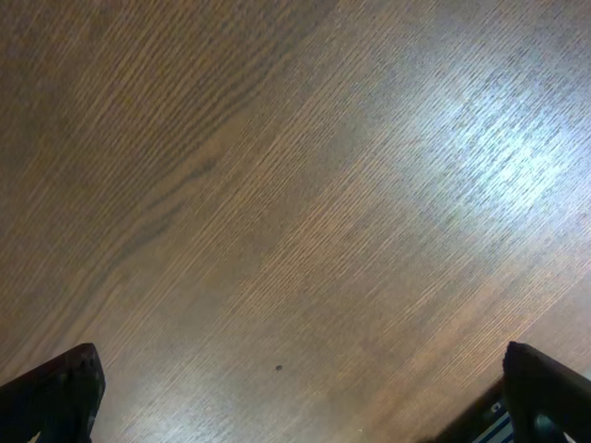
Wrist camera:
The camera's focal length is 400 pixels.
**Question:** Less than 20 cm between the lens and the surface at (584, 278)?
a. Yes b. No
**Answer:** b

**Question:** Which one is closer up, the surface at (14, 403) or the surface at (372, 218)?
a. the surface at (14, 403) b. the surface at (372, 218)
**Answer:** a

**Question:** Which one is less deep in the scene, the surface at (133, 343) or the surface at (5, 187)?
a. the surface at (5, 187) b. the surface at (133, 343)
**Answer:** a

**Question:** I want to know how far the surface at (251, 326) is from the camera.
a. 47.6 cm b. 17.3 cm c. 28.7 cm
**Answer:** c

